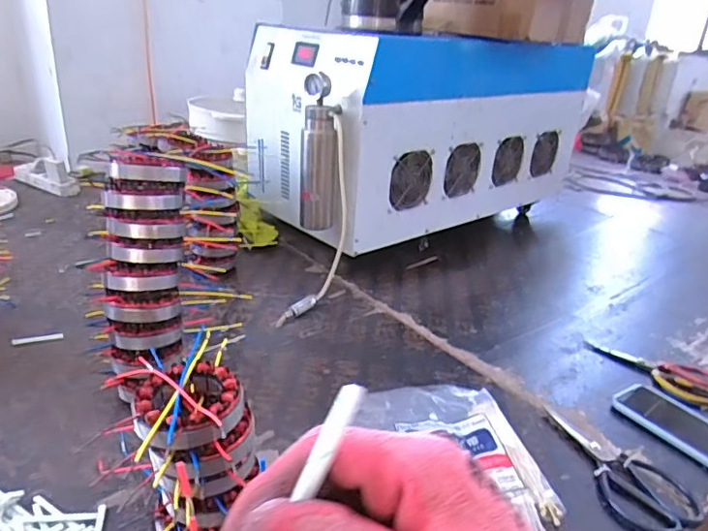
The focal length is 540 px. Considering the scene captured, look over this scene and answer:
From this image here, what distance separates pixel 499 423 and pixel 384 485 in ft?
1.682

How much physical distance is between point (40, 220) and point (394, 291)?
77.6 cm

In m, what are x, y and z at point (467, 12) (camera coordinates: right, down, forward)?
(0.218, -0.486, 1.044)

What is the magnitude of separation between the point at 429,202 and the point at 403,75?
27.0 centimetres

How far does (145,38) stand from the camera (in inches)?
57.67

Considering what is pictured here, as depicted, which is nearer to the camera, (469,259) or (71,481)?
(71,481)

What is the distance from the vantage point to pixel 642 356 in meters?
0.843

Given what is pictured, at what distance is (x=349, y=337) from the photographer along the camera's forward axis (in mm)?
826

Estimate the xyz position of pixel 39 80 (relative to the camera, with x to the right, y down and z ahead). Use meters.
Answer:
(-0.868, -0.509, 1.500)

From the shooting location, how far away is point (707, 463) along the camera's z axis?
625mm

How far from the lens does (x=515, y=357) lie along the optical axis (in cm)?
82.1

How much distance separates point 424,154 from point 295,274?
0.335 m

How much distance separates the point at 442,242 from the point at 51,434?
2.672 ft

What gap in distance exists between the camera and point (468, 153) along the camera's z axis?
1.125 metres

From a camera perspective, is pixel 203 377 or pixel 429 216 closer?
pixel 203 377

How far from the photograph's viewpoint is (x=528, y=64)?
43.40 inches

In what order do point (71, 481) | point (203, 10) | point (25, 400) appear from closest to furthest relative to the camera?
1. point (71, 481)
2. point (25, 400)
3. point (203, 10)

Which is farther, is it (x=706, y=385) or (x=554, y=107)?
(x=554, y=107)

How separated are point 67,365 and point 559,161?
47.64 inches

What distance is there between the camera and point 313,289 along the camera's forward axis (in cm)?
95.6

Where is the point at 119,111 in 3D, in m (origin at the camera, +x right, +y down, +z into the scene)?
(-0.634, -0.415, 1.471)

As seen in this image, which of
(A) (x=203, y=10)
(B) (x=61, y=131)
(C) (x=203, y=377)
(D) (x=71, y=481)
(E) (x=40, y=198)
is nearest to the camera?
(C) (x=203, y=377)

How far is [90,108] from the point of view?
1432 mm
